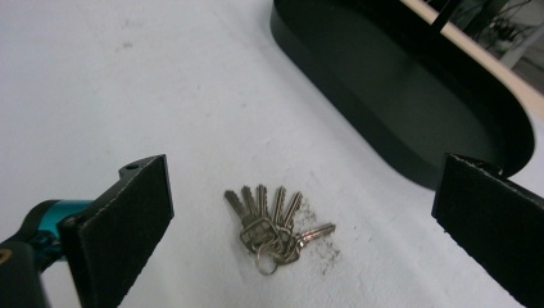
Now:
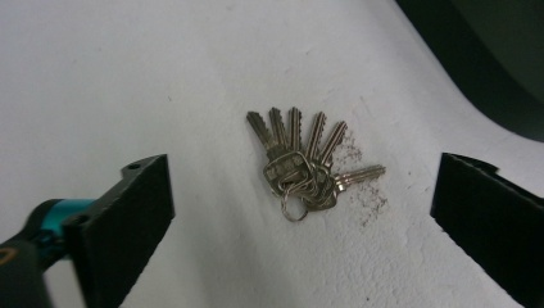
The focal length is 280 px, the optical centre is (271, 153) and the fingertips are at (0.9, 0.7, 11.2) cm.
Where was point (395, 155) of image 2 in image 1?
[342, 215]
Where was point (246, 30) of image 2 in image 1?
[221, 130]
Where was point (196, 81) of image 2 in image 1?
[184, 170]
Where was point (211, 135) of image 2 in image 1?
[197, 211]
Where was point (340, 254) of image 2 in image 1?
[307, 300]
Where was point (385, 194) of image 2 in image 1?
[338, 246]
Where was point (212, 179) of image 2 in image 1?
[198, 246]
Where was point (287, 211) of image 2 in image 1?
[260, 267]
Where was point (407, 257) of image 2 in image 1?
[362, 297]
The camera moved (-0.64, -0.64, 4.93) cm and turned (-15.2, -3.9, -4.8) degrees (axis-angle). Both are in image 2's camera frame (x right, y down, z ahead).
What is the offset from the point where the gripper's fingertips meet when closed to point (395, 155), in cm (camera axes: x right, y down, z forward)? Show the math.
In image 1: (342, 215)
Lens distortion: small
With the camera's turn undone = (342, 215) rotated by (15.2, 3.9, 4.8) degrees = (358, 147)
Shift in x = 358 - 395 = -37 px
Pixels from centre = 358 - 271 = 87 px
Depth = (focal length * move right - pixels from centre * move ahead) / shift = (280 * (-0.64) - 87 * 4.93) / (-37) = (-179.2 - 428.91) / (-37) = -608.11 / (-37) = 16.4 cm
Right of the camera = (x - centre x) * depth / focal length = (395 - 271) * 16.4 / 280 = 7.3 cm
Down from the camera = (y - centre y) * depth / focal length = (155 - 153) * 16.4 / 280 = 0.1 cm
Offset = (right, down, depth) - fingertips = (7.3, 0.1, 16.4) - (0.9, 0.7, 11.2) = (6.4, -0.6, 5.2) cm
If I closed now, would that point be between the fingertips? no
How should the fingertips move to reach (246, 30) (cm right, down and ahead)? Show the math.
In image 1: (221, 130)
Lens distortion: small
With the camera's turn undone = (221, 130) rotated by (15.2, 3.9, 4.8) degrees = (244, 49)
Shift in y = 49 - 30 = 19 px
Pixels from centre = 49 - 153 = -104 px
Depth = (focal length * move down - pixels from centre * move ahead) / shift = (280 * (-0.64) - (-104) * 4.93) / 19 = (-179.2 - (-512.72)) / 19 = 333.52 / 19 = 17.6 cm
Right of the camera = (x - centre x) * depth / focal length = (246 - 271) * 17.6 / 280 = -1.6 cm
Down from the camera = (y - centre y) * depth / focal length = (30 - 153) * 17.6 / 280 = -7.7 cm
Offset = (right, down, depth) - fingertips = (-1.6, -7.7, 17.6) - (0.9, 0.7, 11.2) = (-2.5, -8.4, 6.4) cm
If I closed now, would that point be between the fingertips? no
